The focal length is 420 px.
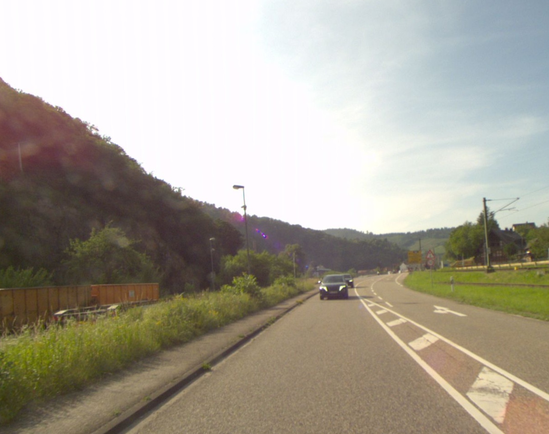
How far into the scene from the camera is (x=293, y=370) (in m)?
7.25

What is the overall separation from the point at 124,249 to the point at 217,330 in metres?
30.1

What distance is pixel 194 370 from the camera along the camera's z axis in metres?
7.32

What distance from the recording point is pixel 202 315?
501 inches

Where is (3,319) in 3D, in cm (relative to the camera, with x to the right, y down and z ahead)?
(-1262, 499, 2112)

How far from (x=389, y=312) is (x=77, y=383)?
1376 cm

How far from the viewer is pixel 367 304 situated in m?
22.2

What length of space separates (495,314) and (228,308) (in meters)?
9.89

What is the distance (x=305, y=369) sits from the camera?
7.32 meters

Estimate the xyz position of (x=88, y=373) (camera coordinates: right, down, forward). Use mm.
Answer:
(-2870, 2483, 6693)

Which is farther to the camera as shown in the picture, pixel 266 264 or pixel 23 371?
pixel 266 264

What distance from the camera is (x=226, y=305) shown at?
16.3 metres

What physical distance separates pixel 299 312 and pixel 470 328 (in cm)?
900

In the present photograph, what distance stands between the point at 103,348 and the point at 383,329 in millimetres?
7976

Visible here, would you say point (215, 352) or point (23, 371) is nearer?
point (23, 371)

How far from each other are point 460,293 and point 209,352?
19240 mm

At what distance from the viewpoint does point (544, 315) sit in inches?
455

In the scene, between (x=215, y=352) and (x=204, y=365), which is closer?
(x=204, y=365)

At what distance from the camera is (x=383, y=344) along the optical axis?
966 cm

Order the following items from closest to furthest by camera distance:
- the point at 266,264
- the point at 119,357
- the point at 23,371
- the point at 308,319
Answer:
the point at 23,371 → the point at 119,357 → the point at 308,319 → the point at 266,264

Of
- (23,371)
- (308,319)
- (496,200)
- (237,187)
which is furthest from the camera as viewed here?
(496,200)

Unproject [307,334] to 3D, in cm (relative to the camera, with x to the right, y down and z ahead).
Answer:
(103, 341, 1168)

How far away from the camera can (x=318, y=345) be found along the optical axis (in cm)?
985
